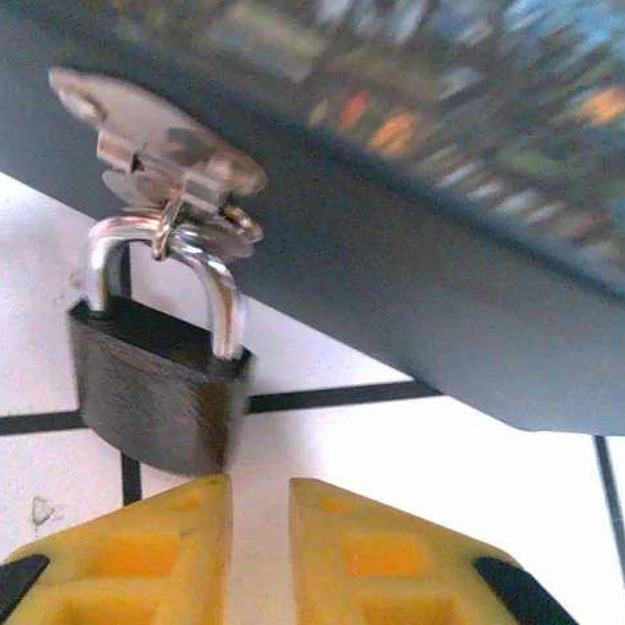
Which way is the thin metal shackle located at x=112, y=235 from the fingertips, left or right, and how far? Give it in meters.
left by 0.022 m
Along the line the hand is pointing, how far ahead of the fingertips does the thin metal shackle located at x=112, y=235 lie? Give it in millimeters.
5 mm
